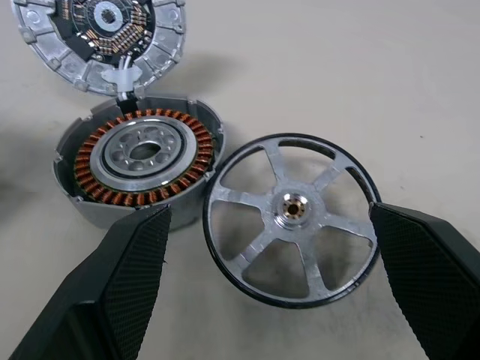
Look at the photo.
| which nearer the copper-wound motor housing at (103, 204) vs the lid at (110, 46) | the copper-wound motor housing |
| the silver spoked rotor at (294, 211)_width | 7.3 centimetres |
| the silver spoked rotor at (294, 211) depth from viewpoint | 13.9 centimetres |
